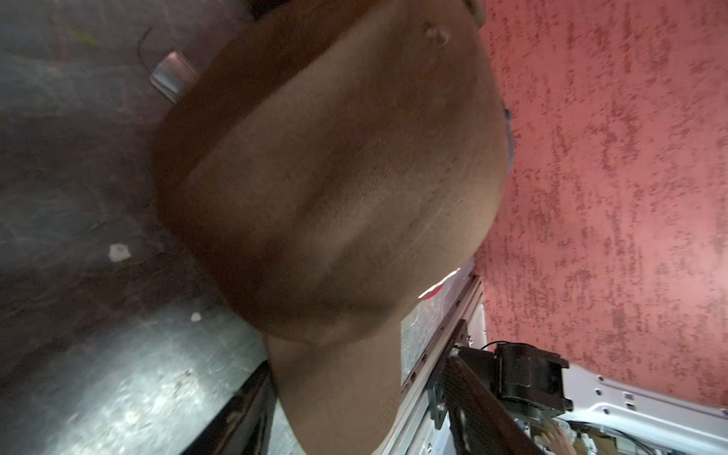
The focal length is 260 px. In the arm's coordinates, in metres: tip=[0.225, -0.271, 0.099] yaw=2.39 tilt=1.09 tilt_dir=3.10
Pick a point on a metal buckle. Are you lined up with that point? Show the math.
Metal buckle: at (174, 74)
Spot straight below the gripper: (233, 336)
Gap right in the image ≈ -0.042 m
Gap up in the image ≈ 0.125 m
Image right, in the arm's axes = (cos(yaw), sin(yaw)) = (cos(2.39), sin(2.39)) = (-0.731, 0.683)
Image up, in the arm's axes = (-sin(yaw), cos(yaw)) = (-0.683, -0.731)
Move = gap right × image right + gap up × image up = -0.042 × (-0.731, 0.683) + 0.125 × (-0.683, -0.731) = (-0.055, -0.120) m
Goal = tip + move = (0.225, -0.271) + (-0.055, -0.120) = (0.170, -0.391) m
Length of the move = √((-0.055)² + (-0.120)²) = 0.132 m
Lined up (within 0.02 m)? 0.132 ≥ 0.02, so no
